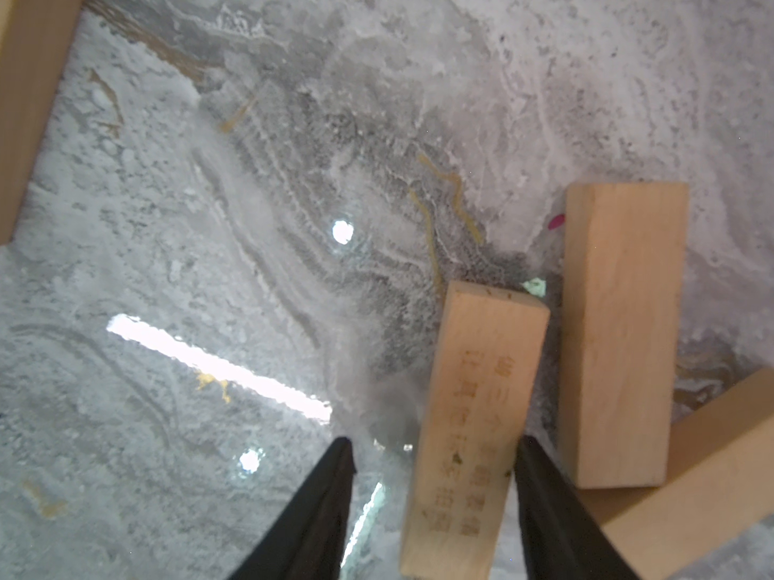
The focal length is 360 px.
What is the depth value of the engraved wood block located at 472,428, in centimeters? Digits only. 9.0
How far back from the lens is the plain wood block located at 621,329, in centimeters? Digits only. 9.0
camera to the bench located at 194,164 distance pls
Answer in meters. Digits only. 0.095
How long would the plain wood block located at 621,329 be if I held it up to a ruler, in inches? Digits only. 2.9
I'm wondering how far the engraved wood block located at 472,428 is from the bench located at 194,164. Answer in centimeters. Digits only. 9.7
